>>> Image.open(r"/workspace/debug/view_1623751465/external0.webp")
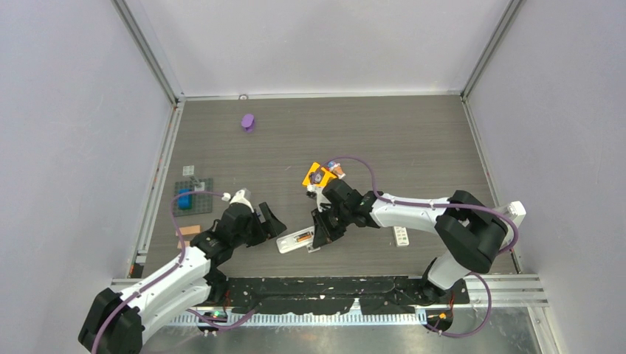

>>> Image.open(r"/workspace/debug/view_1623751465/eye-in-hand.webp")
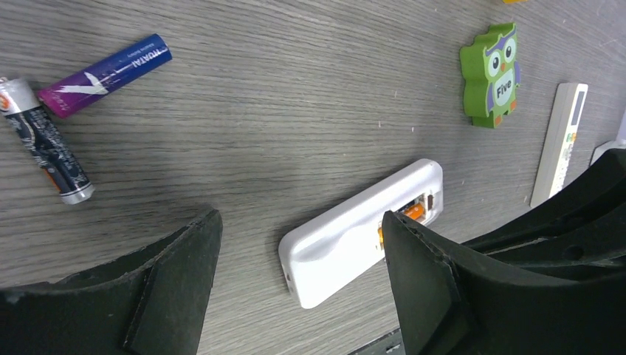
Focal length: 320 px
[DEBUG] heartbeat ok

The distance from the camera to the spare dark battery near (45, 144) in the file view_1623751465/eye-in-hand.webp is 0.102 metres.
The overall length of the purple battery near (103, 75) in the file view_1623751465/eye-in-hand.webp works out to 0.043 metres.
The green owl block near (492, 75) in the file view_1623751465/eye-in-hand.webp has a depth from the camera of 0.234 metres.
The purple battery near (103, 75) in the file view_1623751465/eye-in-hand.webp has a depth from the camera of 0.106 metres.
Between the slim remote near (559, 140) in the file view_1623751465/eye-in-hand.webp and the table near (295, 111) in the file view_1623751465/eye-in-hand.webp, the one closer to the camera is the table.
